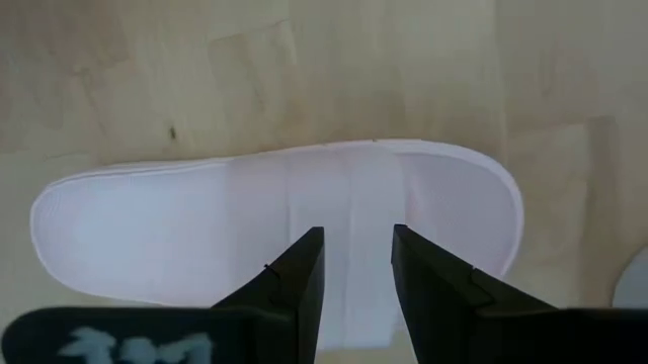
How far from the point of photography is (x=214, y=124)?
0.181 m

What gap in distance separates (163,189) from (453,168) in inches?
5.86

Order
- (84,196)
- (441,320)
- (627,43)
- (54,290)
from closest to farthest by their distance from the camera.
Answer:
(441,320)
(627,43)
(84,196)
(54,290)

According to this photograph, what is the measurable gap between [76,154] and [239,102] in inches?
4.45

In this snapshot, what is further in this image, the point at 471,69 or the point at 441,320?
the point at 471,69

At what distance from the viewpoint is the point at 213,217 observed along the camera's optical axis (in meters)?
0.173

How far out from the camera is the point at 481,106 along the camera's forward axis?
15.7 centimetres

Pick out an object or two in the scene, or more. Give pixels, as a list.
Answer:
- strap (354,203)

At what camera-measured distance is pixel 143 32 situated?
17.7 centimetres

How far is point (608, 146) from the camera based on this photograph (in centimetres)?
15.0

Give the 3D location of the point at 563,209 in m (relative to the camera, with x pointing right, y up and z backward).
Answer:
(0.117, -0.013, -0.160)

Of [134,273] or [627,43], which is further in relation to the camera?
[134,273]

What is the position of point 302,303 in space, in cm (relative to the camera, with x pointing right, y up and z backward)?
(-0.4, -2.3, -6.4)

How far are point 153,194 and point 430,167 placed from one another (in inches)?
5.70

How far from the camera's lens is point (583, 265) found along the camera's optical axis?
16.4 centimetres

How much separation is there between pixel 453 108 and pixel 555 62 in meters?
0.047

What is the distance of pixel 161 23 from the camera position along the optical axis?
174 millimetres

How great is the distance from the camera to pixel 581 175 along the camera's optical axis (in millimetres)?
155
